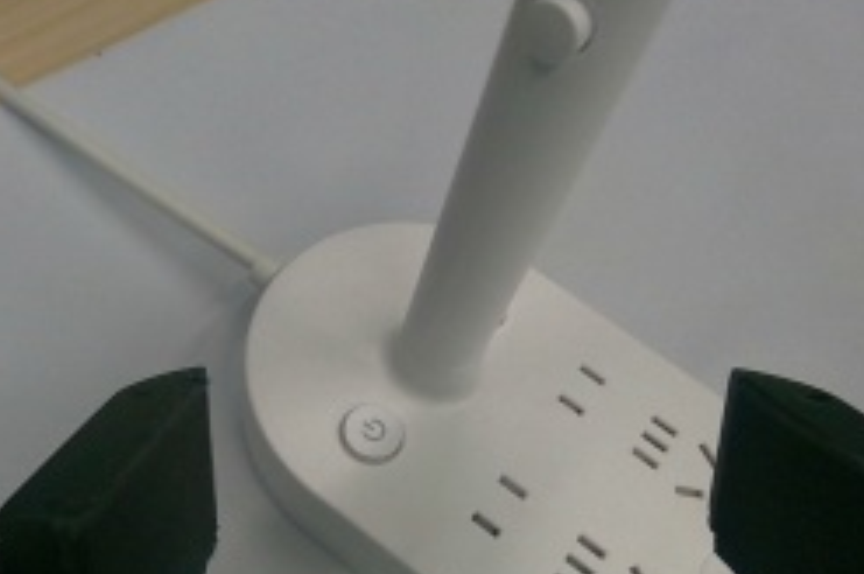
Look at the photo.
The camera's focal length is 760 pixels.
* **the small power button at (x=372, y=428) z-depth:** 19.1 centimeters
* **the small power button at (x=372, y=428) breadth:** 1.6 centimeters
